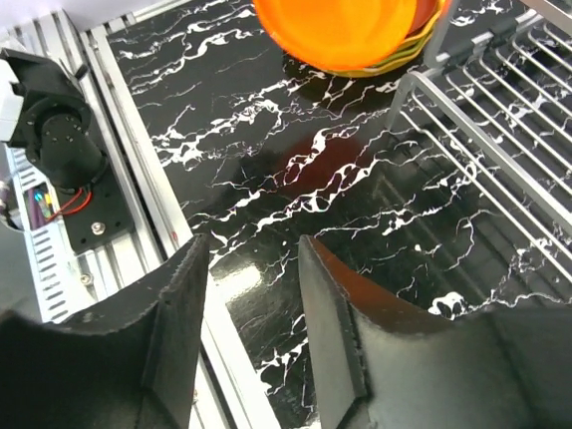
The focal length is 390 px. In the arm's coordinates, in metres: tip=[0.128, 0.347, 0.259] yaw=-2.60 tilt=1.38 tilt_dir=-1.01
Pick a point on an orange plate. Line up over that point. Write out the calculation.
Orange plate: pixel (338, 9)
Going straight down, the gripper lands at: (284, 342)
Gap right in the image ≈ 0.066 m
Gap up in the image ≈ 0.257 m
Image right, in the arm's axes = (cos(yaw), sin(yaw)) = (cos(-2.60), sin(-2.60)) = (-0.857, -0.516)
Image up, in the arm's axes = (-sin(yaw), cos(yaw)) = (0.516, -0.857)
Move = gap right · image right + gap up · image up = 0.066 · (-0.857, -0.516) + 0.257 · (0.516, -0.857) = (0.076, -0.254) m
Goal = tip + move = (0.128, 0.347) + (0.076, -0.254) = (0.204, 0.093) m
Distance to move = √(0.076² + (-0.254)²) = 0.265 m
Lined up before moving (within 0.02 m)? 0.265 ≥ 0.02, so no
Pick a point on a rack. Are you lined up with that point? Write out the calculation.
Rack: pixel (493, 95)
Going straight down, the gripper lands at: (284, 342)
Gap right in the image ≈ 0.260 m
Gap up in the image ≈ 0.269 m
Image right, in the arm's axes = (cos(yaw), sin(yaw)) = (cos(-2.60), sin(-2.60)) = (-0.857, -0.516)
Image up, in the arm's axes = (-sin(yaw), cos(yaw)) = (0.516, -0.857)
Move = gap right · image right + gap up · image up = 0.260 · (-0.857, -0.516) + 0.269 · (0.516, -0.857) = (-0.084, -0.365) m
Goal = tip + move = (0.128, 0.347) + (-0.084, -0.365) = (0.044, -0.018) m
Distance to move = √((-0.084)² + (-0.365)²) = 0.375 m
Lined up (within 0.02 m)? 0.375 ≥ 0.02, so no
